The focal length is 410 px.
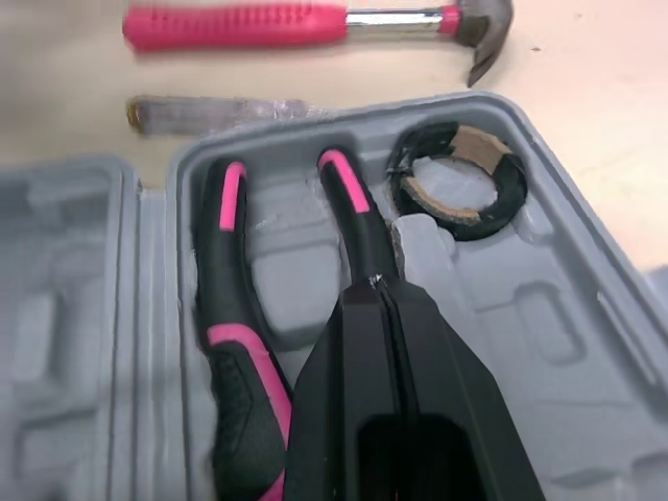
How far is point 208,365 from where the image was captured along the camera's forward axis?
0.10m

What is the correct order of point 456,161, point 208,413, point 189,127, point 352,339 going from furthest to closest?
point 189,127 → point 456,161 → point 208,413 → point 352,339

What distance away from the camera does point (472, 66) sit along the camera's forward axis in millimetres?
200

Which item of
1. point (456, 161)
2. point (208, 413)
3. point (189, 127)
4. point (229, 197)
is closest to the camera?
point (208, 413)

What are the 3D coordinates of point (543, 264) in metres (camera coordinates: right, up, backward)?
(0.064, -0.004, -0.128)

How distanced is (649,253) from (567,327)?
5.8 centimetres

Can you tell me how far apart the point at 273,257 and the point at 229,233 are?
0.058 feet

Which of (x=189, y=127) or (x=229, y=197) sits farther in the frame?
(x=189, y=127)

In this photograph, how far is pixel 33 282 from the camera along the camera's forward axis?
5.05 inches

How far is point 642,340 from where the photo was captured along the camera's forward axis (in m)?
0.11

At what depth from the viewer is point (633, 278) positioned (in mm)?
110

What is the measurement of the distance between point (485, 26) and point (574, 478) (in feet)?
0.63

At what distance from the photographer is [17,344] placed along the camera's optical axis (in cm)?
11.8

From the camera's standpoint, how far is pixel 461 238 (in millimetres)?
131

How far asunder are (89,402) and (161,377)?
26mm

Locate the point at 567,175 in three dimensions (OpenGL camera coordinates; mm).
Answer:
(72, 24, -129)

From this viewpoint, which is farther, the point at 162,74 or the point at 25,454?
the point at 162,74

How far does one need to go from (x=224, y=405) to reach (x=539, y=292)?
94 millimetres

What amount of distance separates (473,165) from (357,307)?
96mm

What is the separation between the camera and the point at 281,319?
0.395 feet

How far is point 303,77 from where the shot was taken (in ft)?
0.64

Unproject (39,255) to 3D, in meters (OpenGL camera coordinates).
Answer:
(-0.098, -0.001, -0.133)

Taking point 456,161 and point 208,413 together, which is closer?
point 208,413
